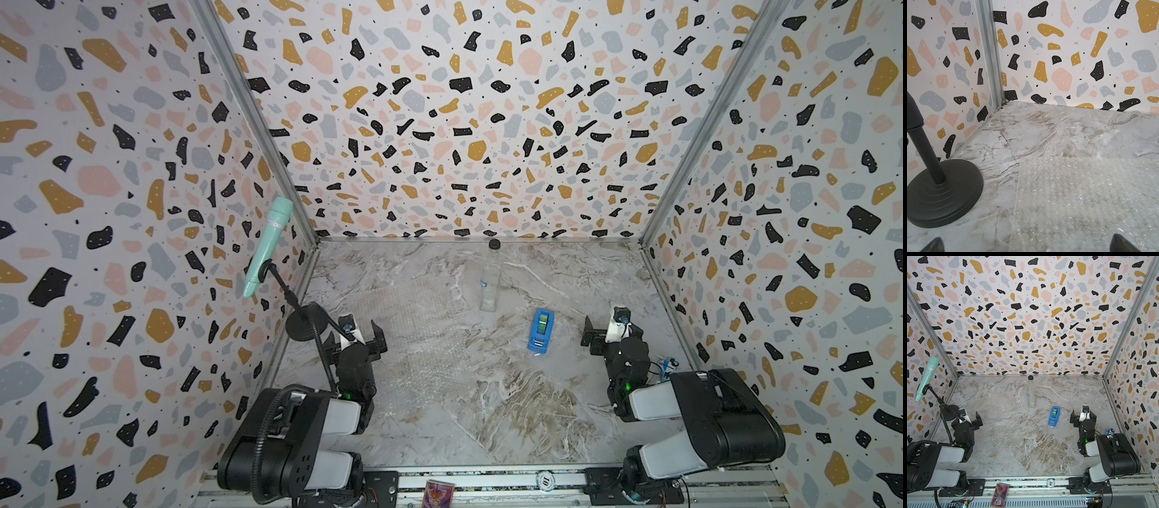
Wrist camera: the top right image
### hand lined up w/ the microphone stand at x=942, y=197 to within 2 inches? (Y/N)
N

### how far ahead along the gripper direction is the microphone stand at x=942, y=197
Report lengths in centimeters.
roughly 12.2 centimeters

